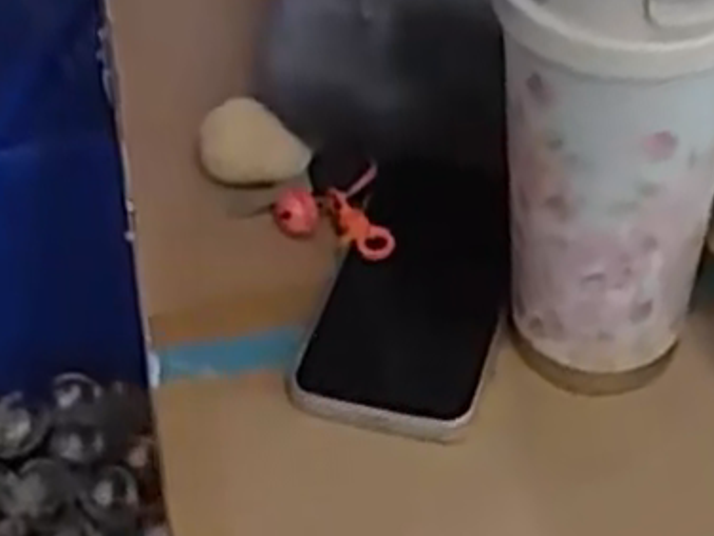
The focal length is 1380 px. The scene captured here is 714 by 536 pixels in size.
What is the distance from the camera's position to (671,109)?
1.397 feet

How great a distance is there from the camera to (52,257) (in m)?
1.193

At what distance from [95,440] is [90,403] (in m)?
0.043

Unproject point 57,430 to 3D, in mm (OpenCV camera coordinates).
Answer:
(-274, 149, 1282)

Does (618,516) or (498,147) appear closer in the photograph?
(618,516)

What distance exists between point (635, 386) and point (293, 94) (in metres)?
0.218

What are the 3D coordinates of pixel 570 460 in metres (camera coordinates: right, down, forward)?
(0.079, 0.072, 0.510)

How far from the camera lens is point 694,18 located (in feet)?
1.331

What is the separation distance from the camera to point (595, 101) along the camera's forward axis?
16.69 inches

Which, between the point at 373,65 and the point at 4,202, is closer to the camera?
the point at 373,65

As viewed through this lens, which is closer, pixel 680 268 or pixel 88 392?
pixel 680 268

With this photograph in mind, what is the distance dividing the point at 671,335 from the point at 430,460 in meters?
0.102

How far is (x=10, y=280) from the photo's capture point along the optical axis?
121.3cm

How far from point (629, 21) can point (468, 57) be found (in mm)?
150

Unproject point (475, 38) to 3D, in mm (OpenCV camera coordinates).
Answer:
(47, -90, 539)

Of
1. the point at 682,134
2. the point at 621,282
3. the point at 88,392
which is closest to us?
the point at 682,134

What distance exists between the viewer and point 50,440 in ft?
4.178

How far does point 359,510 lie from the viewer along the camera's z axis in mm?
499

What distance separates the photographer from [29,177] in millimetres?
1154

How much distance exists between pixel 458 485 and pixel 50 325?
2.627 feet

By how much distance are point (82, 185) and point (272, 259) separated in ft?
1.933

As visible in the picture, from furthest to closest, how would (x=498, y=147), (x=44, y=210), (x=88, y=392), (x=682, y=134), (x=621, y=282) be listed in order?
(x=88, y=392), (x=44, y=210), (x=498, y=147), (x=621, y=282), (x=682, y=134)

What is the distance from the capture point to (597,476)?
0.506m
